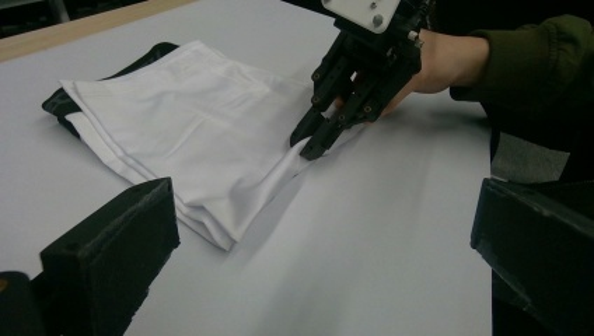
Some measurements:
What's the distance to the spot at (18, 102) from the camera position? A rough figure will do. Don't use digits. twenty-nine centimetres
Which has the larger depth value, the spot at (42, 18) or the spot at (115, 188)? the spot at (42, 18)
From the camera, how far is the spot at (370, 58)? A rough figure will do. Don't use digits. twenty-six centimetres
the depth at the spot at (425, 161)? A rough figure will do. Don't use digits. thirty-one centimetres
